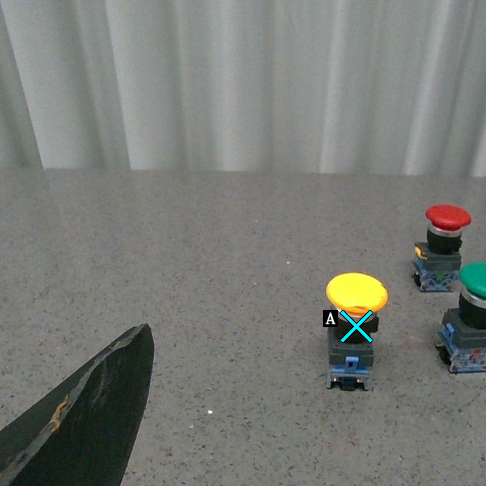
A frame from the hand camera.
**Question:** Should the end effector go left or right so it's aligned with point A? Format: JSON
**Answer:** {"result": "right"}

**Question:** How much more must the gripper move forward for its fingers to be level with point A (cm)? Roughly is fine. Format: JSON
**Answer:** {"result_cm": 12}

